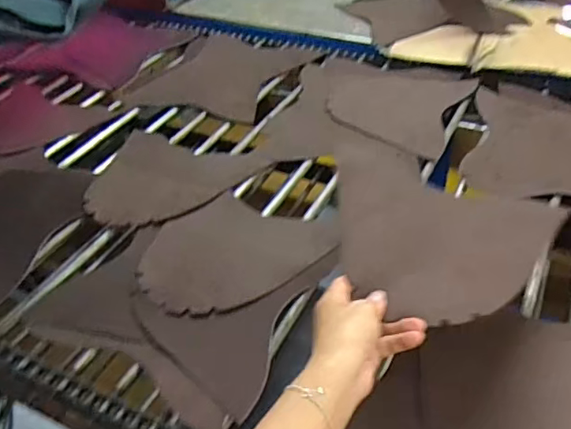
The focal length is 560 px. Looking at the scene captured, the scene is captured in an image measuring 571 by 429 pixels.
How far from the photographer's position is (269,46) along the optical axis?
1.169 m

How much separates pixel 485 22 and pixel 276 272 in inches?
29.15

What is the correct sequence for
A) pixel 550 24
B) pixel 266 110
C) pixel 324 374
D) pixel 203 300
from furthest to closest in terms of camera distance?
pixel 550 24 > pixel 266 110 > pixel 203 300 > pixel 324 374

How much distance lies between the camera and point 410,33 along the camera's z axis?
111.0 cm

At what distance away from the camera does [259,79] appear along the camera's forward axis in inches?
41.02

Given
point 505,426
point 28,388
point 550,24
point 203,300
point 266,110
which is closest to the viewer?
point 505,426

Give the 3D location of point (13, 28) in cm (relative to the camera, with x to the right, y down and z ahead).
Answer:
(-44.3, -30.2, 90.9)

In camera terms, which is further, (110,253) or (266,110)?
(266,110)

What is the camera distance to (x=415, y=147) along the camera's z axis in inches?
32.91

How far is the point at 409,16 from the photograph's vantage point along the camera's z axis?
1.139 metres

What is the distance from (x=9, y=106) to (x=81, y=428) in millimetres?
699

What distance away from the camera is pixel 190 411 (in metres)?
0.533

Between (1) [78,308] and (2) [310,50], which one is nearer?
(1) [78,308]

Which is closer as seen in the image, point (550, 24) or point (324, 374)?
point (324, 374)

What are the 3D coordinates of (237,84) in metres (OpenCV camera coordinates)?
(-0.088, -0.238, 1.026)

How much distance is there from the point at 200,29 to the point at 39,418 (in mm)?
946

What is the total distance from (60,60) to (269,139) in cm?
51.6

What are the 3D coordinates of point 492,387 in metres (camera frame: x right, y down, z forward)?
(0.200, 0.167, 0.540)

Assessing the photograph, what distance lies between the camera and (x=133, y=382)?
566mm

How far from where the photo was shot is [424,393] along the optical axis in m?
0.531

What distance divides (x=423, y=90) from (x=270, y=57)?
322 mm

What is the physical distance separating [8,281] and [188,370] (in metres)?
0.291

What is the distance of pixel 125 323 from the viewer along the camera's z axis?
613 millimetres
